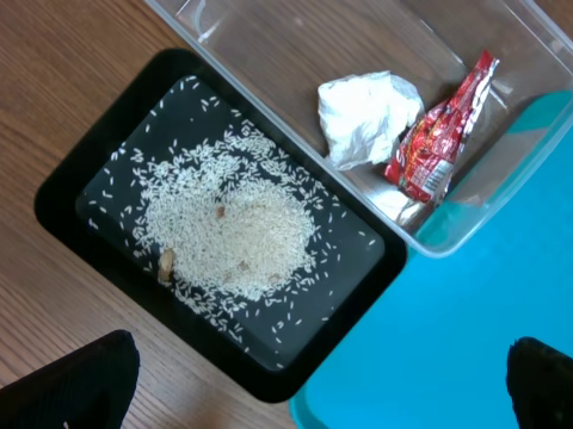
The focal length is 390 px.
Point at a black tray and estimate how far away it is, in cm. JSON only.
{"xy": [271, 370], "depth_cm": 36.5}
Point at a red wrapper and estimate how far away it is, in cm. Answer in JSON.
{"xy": [420, 167], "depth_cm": 33.8}
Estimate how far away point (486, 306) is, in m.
0.377
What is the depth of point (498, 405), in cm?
38.1
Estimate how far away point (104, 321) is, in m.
0.356
